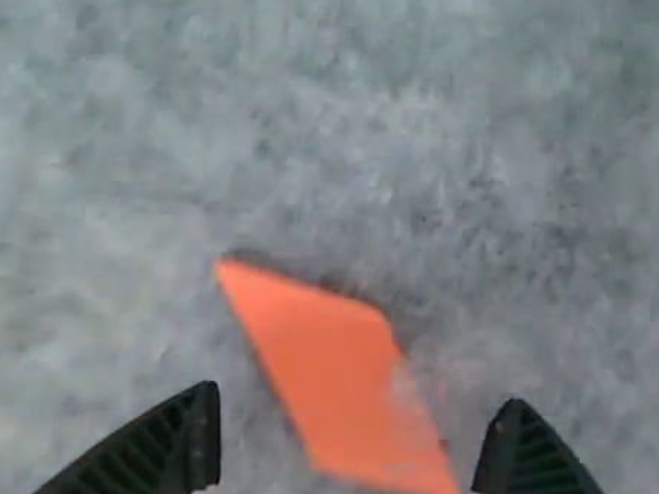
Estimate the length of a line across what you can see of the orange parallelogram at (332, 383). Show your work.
Physical span ≈ 2.7 cm
Edge pixels: (285, 408), (400, 349)
Apparent span = √((400 − 285)² + (408 − 349)²) = 129 px
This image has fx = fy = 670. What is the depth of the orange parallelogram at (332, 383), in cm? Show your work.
Depth = focal length × physical span / apparent span = 670 × 2.7 / 129 = 14.0 cm
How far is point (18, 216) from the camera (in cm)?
13.0
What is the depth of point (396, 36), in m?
0.129
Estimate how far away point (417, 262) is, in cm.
14.4
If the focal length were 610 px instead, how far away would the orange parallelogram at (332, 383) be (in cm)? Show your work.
Depth = focal length × physical span / apparent span = 610 × 2.7 / 129 = 12.8 cm
